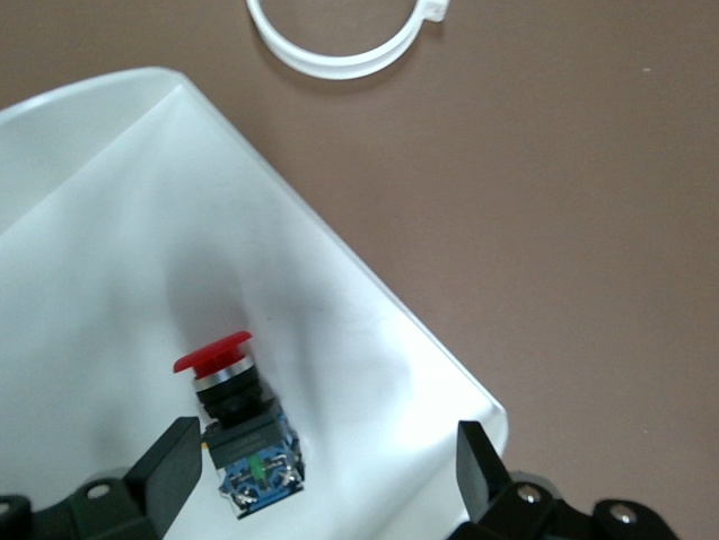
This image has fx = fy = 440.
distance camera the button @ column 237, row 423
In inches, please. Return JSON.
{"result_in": 8.2}
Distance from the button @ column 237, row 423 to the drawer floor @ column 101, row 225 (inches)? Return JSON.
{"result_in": 5.2}
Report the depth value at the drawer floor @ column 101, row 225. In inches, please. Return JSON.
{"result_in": 9.4}
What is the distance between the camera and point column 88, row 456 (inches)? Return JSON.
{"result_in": 8.8}
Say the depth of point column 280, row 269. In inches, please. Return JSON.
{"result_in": 9.5}
